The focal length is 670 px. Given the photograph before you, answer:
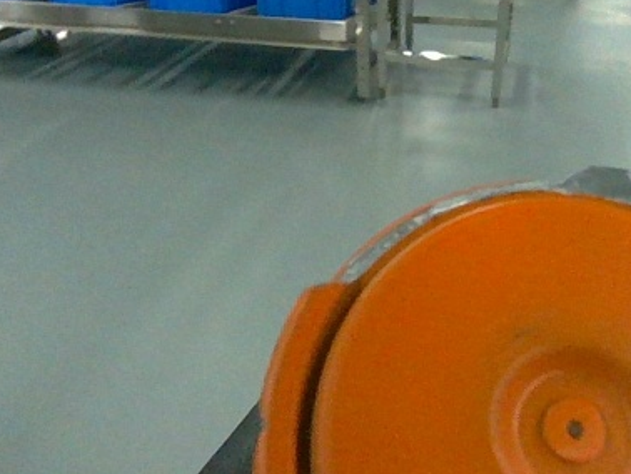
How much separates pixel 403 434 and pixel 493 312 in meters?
0.017

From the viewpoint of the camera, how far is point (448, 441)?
7.6 centimetres

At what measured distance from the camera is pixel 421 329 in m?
0.080

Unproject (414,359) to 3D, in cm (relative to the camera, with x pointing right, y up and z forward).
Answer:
(1.2, -1.5, 8.0)

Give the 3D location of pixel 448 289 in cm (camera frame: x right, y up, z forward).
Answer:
(1.6, -0.6, 8.0)

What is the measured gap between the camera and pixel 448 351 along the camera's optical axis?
7.9 cm

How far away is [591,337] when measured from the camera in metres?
0.076

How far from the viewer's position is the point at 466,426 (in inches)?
3.02

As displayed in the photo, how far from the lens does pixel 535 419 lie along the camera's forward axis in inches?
2.96

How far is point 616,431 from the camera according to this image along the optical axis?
72 millimetres

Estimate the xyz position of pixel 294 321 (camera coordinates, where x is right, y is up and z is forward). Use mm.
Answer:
(-2, -10, 82)

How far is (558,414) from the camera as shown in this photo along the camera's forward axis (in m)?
0.074

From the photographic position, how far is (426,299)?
80 mm
